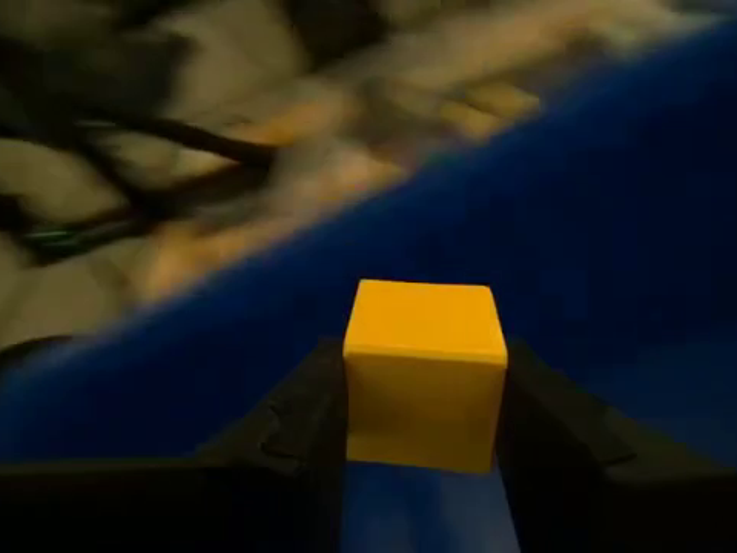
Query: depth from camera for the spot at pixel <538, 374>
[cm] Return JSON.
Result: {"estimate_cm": 8.6}
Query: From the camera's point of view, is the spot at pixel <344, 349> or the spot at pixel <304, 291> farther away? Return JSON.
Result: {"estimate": "spot at pixel <304, 291>"}
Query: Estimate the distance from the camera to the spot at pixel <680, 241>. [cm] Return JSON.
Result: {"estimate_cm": 23.6}
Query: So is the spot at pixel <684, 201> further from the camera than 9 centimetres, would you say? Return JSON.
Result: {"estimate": true}
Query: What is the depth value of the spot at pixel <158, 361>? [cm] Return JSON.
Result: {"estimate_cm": 23.6}
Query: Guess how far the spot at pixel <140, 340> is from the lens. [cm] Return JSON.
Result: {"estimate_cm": 23.0}
